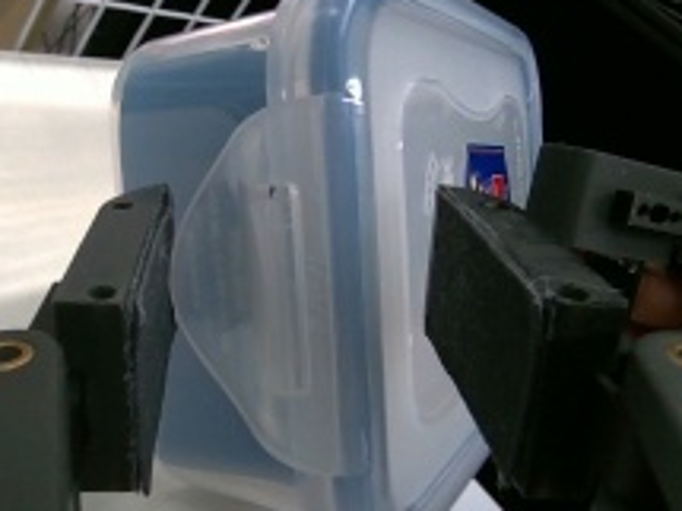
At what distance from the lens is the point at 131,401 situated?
7.6 cm

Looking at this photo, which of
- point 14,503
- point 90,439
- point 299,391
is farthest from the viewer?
point 299,391

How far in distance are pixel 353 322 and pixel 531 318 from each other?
1.23 inches

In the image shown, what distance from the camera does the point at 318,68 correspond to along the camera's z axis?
0.308 ft

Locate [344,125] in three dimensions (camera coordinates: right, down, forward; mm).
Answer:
(0, -18, 95)

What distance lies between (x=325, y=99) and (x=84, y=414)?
5.1 centimetres

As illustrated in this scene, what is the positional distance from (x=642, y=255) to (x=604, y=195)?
2.1cm

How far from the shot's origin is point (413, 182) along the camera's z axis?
0.383 ft

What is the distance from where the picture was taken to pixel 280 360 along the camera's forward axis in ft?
0.341

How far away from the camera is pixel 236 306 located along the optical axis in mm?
107

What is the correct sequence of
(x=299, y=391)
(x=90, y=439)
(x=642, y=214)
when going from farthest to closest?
1. (x=642, y=214)
2. (x=299, y=391)
3. (x=90, y=439)

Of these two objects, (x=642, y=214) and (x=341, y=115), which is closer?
(x=341, y=115)

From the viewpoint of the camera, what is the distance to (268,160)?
98 mm

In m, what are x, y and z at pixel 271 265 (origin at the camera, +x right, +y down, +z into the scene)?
(-0.011, 0.001, 0.101)

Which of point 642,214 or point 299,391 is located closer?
point 299,391

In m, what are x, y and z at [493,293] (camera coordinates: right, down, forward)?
(0.017, 0.004, 0.084)

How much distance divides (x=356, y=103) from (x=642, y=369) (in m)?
0.049

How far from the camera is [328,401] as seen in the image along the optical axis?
10.4cm

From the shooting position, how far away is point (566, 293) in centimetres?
7.5

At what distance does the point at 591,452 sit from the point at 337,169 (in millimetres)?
46

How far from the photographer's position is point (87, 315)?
0.234ft

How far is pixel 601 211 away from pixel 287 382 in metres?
0.105
